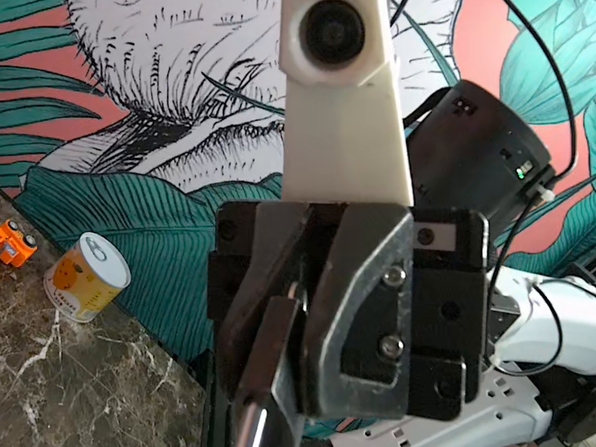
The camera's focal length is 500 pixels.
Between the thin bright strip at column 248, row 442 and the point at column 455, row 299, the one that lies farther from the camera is the point at column 455, row 299.
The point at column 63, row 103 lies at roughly 62.7 cm from the camera.
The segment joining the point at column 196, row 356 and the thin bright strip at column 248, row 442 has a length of 70.1 cm.
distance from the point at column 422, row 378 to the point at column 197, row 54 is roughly 54.5 cm
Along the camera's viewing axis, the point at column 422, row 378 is 17.9 cm out.
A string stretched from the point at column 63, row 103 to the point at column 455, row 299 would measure 60.1 cm.
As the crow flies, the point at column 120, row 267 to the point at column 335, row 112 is 45.7 cm.
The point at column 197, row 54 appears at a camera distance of 63.0 cm.
